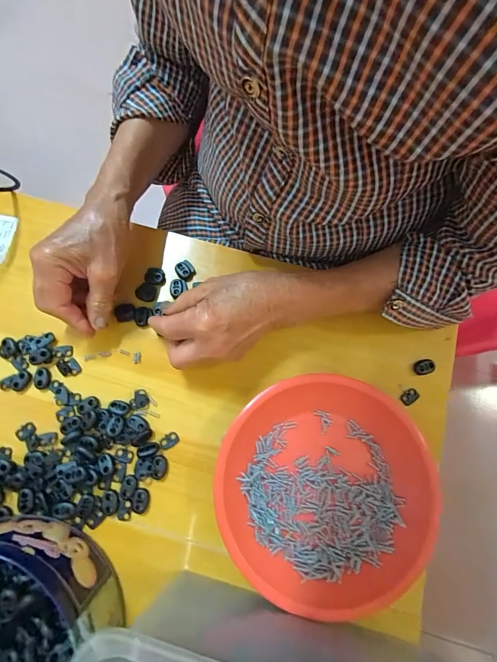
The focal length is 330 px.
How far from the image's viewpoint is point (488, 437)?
2.688 ft

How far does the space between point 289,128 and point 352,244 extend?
0.147m

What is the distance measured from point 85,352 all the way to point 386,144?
1.060 ft

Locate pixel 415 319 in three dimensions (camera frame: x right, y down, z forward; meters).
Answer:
(0.162, -0.011, 0.317)

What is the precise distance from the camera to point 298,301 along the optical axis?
29.3 centimetres

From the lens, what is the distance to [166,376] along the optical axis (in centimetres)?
33.8

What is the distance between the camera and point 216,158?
0.326 m

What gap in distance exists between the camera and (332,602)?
274 millimetres

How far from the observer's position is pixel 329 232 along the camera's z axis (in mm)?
314

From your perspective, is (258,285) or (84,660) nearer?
(84,660)

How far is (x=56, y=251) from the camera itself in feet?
0.906

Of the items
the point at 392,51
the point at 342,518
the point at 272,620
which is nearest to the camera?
the point at 392,51

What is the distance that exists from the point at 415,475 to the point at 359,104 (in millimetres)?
296

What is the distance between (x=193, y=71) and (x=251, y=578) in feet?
1.609

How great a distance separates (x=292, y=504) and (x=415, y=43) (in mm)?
331

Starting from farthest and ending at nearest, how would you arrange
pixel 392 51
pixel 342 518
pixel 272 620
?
1. pixel 342 518
2. pixel 272 620
3. pixel 392 51

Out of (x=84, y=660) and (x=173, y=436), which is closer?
(x=84, y=660)

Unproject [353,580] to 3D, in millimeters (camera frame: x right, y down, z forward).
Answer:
(91, 215, 282)

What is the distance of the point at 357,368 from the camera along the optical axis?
32.7cm

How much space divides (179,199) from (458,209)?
0.318m

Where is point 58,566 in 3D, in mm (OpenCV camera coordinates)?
(-146, 181, 253)

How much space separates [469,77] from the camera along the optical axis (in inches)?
5.46
